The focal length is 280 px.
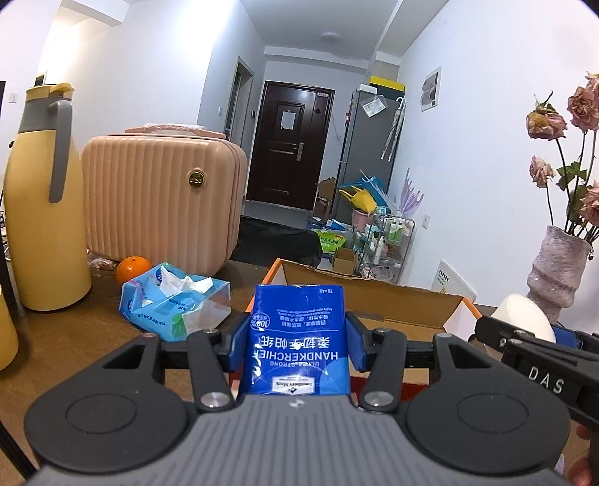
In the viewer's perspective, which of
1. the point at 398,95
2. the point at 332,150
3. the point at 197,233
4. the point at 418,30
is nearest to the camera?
the point at 197,233

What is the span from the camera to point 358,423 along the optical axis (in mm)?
51

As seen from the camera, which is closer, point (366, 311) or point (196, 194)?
point (196, 194)

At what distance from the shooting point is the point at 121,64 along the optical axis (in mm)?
2100

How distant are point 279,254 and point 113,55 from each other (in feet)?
10.172

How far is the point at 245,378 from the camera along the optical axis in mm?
116

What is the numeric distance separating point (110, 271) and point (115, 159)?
0.196m

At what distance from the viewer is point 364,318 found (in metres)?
0.444

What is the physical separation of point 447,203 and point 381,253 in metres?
0.678

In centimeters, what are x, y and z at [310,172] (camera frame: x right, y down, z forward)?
(20.4, -128.8, 452.5)

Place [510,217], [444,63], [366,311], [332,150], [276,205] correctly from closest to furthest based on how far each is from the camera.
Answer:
1. [366,311]
2. [510,217]
3. [444,63]
4. [332,150]
5. [276,205]

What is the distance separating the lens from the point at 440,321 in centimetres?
44.1

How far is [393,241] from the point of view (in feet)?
6.147

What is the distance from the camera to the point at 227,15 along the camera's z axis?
6.717ft

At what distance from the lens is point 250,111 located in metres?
3.811

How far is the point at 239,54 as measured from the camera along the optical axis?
2.761 meters

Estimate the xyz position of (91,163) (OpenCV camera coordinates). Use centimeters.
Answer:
(-35.9, -15.0, 37.2)

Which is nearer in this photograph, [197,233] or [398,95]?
[197,233]

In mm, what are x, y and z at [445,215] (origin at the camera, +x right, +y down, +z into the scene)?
(858, -202, 1463)

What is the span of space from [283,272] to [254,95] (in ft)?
13.785

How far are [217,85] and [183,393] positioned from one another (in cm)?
301.5

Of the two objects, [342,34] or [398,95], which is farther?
[342,34]

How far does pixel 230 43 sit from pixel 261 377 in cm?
334.2
